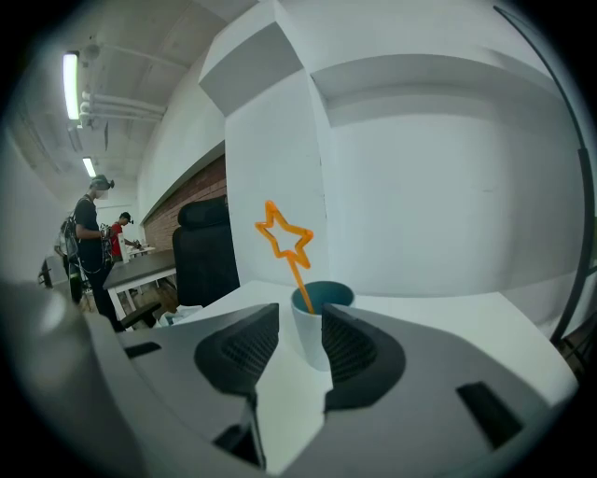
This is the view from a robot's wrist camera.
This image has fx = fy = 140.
**Question:** What distance is the black office chair @ (207, 253) from the camera at, in m? Digits only.
**Answer:** 0.654

**Question:** Between the black office chair @ (207, 253) and the star @ (284, 236), how far is it, in m? Digits only.
**Answer:** 0.498

**Question:** Depth-wise, pixel (382, 332) or pixel (380, 161): which comes first?
**Answer:** pixel (382, 332)

